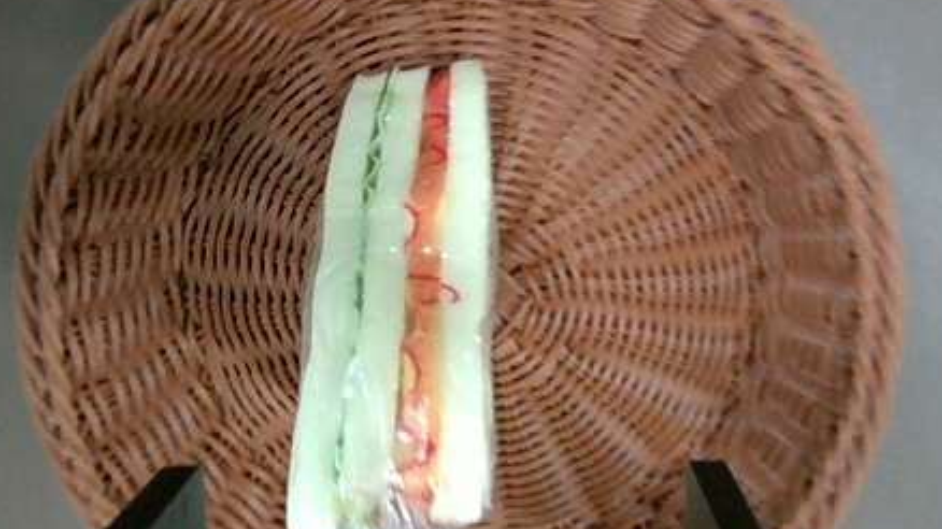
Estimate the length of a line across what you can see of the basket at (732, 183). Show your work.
Real span ≈ 28.8 cm
Edge pixels: (18, 260), (900, 260)
Span in pixels = 900 - 18 = 882 px
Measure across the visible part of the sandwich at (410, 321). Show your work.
Real span ≈ 5.2 cm
Edge pixels: (307, 312), (491, 329)
Span in pixels = √((491 - 307)² + (329 - 312)²) = 185 px
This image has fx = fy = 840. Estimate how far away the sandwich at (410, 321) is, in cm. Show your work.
Depth = focal length · real span / span in pixels = 840 · 5.2 / 185 = 23.6 cm
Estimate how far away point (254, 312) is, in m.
0.32
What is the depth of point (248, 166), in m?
0.31
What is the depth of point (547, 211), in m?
0.31
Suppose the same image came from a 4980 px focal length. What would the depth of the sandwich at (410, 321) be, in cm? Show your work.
Depth = focal length · real span / span in pixels = 4980 · 5.2 / 185 = 140.0 cm
